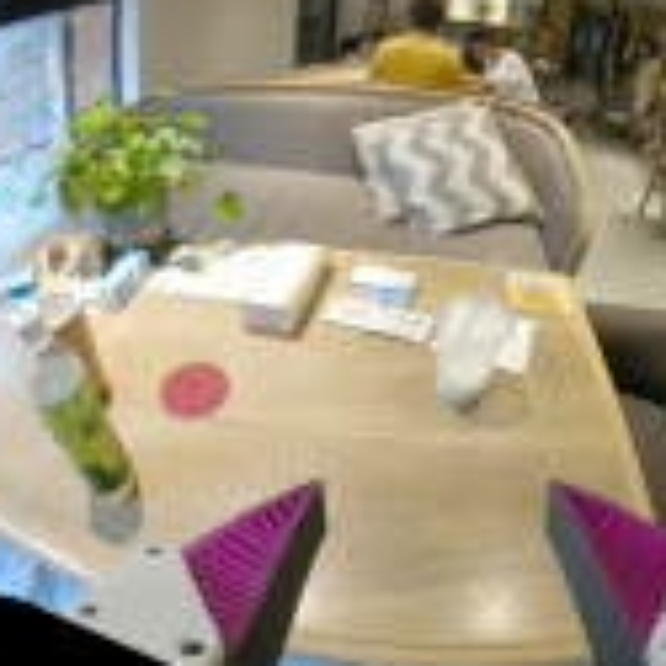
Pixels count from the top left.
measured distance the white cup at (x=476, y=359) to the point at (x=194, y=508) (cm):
33.1
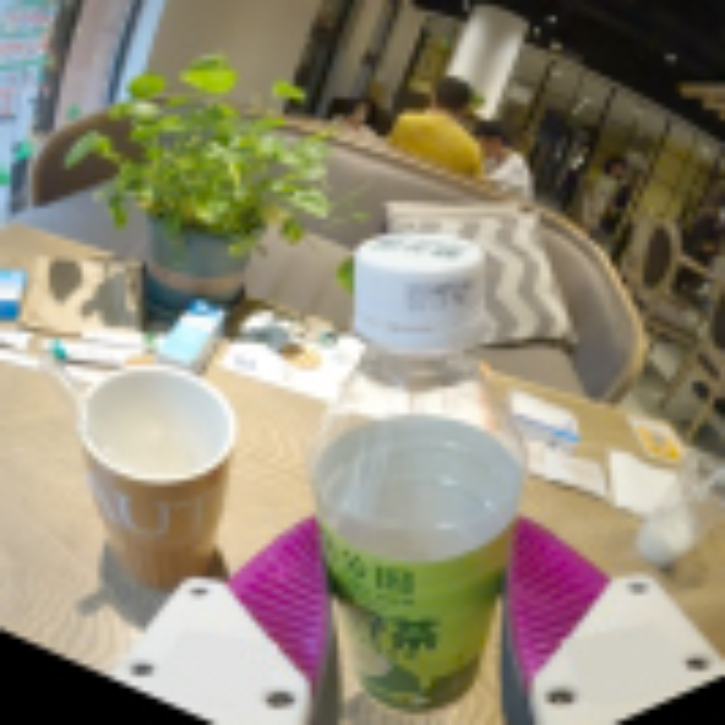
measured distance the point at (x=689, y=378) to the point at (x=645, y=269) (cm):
89.9
